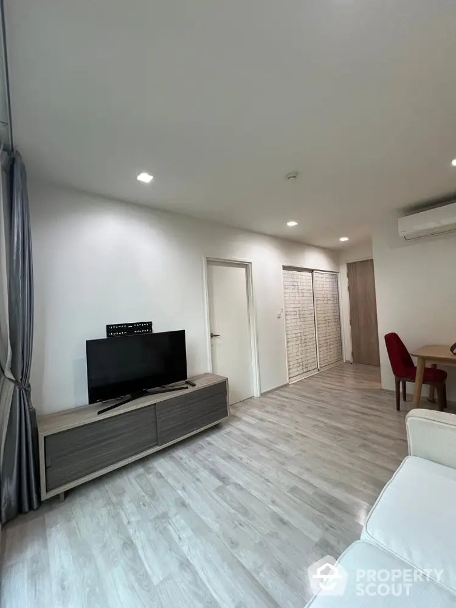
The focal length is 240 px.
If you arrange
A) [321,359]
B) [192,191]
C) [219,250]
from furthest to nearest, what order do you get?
[321,359], [219,250], [192,191]

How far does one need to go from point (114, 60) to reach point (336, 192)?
2.33 m

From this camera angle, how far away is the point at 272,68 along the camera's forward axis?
129cm

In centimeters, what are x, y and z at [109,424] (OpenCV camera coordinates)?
(-102, 103, 209)

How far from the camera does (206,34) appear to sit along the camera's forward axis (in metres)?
1.11

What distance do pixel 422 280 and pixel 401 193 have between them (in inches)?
51.5

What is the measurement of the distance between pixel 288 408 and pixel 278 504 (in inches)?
67.0

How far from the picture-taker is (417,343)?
352cm

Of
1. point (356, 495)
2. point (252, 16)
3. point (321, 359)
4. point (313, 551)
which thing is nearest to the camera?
point (252, 16)

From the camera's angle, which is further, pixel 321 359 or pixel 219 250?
pixel 321 359

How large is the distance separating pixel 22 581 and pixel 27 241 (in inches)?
83.0

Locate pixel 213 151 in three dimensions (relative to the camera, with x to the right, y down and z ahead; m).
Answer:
(-0.11, -1.20, 1.92)

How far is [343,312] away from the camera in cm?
582

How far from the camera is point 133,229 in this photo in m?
2.72

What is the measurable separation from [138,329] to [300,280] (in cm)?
340

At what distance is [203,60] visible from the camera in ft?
4.02

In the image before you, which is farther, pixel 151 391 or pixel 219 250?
pixel 219 250

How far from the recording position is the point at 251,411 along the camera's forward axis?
3.33 m

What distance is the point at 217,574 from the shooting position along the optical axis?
1.29 metres

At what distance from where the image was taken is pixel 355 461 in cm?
215

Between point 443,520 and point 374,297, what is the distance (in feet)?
16.4

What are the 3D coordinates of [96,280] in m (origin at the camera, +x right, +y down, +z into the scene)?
(-1.31, -0.23, 2.44)
